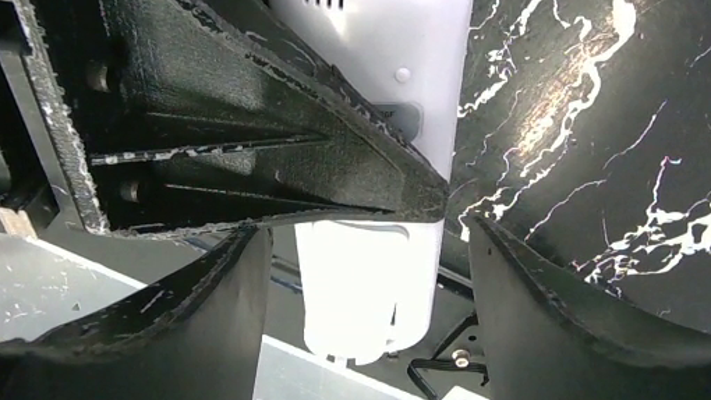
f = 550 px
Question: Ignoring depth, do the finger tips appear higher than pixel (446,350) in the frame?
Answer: yes

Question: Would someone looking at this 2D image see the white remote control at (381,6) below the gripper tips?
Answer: no

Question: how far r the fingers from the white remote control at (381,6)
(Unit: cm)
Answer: 6.4

